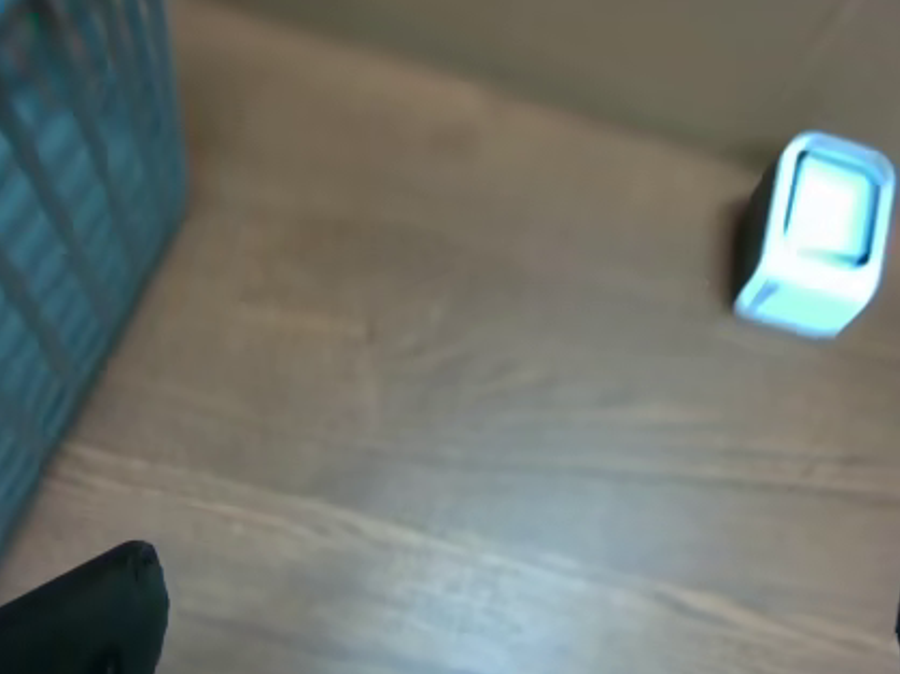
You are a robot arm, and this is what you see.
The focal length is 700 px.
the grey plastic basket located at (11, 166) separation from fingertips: 25.9 centimetres
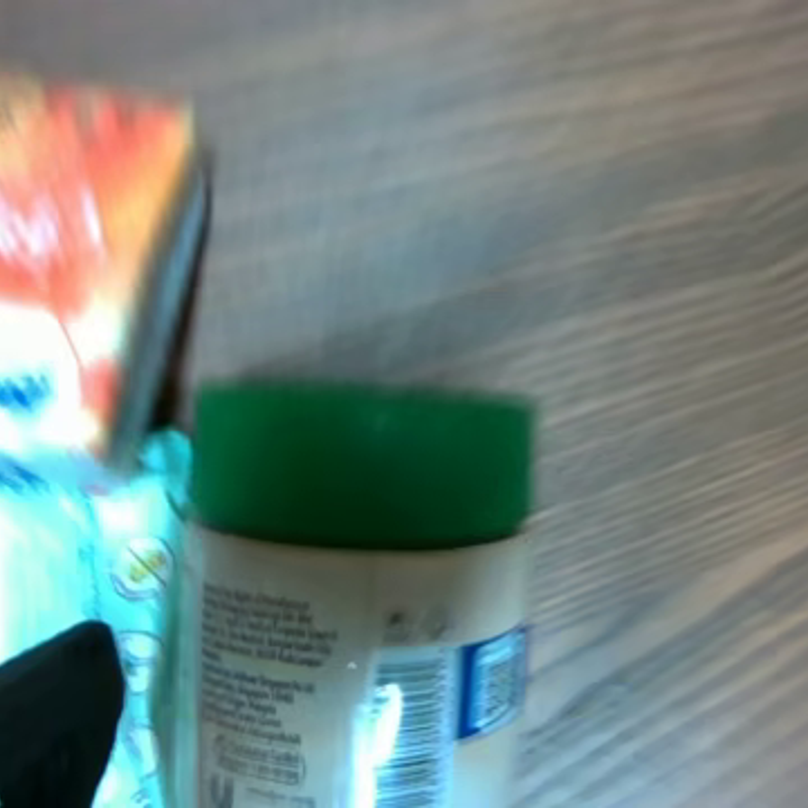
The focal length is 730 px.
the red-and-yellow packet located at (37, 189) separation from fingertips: 12.2 centimetres
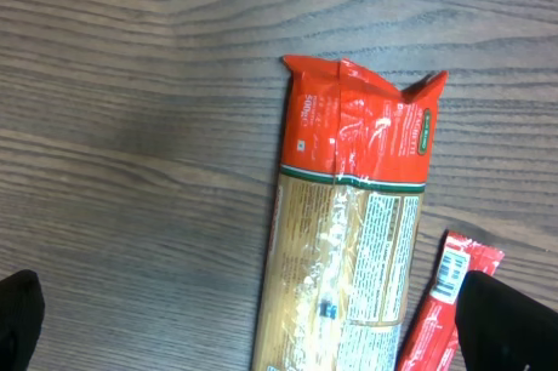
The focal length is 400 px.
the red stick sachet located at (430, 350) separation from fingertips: 21.3 centimetres
